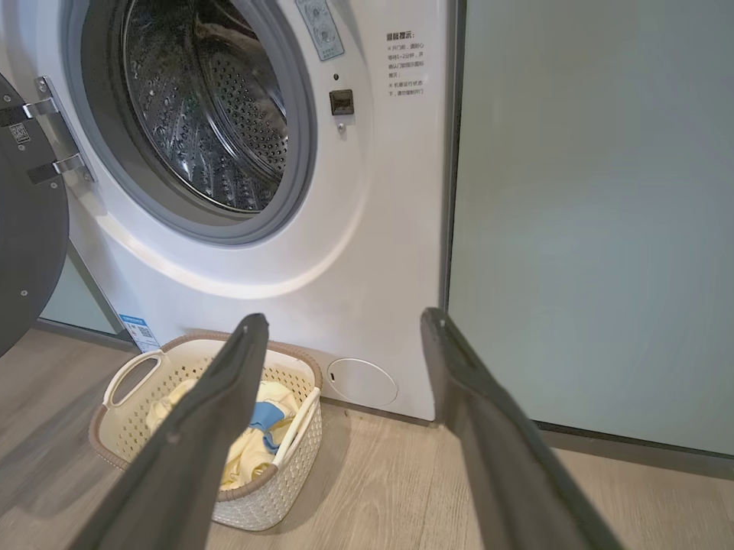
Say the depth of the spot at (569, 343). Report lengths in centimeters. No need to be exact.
It's roughly 42 centimeters from the lens.
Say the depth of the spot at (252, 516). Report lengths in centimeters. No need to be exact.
It's roughly 43 centimeters from the lens.
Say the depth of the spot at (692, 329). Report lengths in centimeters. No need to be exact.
It's roughly 37 centimeters from the lens.
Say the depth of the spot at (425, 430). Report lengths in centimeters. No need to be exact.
It's roughly 61 centimeters from the lens.
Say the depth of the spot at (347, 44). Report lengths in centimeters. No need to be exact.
It's roughly 32 centimeters from the lens.
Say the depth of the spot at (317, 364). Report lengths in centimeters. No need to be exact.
It's roughly 58 centimeters from the lens.
